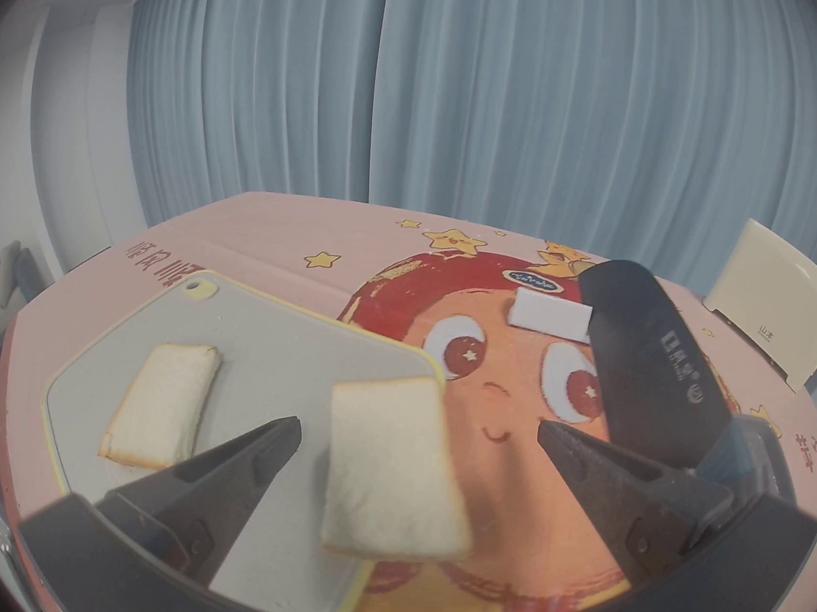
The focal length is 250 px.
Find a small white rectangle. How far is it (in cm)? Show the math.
Pixel: (550, 313)
Edge pixels: (546, 334), (556, 297)
Span in pixels = sqrt((556 - 546)^2 + (334 - 297)^2) = 38 px
Actual span: about 2.8 cm
Distance = focal length * actual span / span in pixels = 250 * 2.8 / 38 = 18.4 cm
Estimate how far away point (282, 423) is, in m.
0.084
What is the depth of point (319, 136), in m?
0.857
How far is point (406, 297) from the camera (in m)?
0.201
